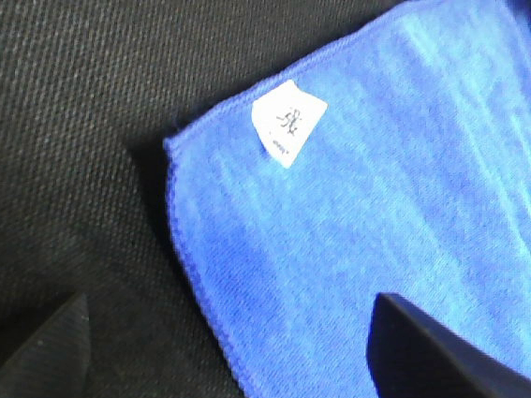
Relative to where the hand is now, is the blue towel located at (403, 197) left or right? right
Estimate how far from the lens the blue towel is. 21.4 centimeters
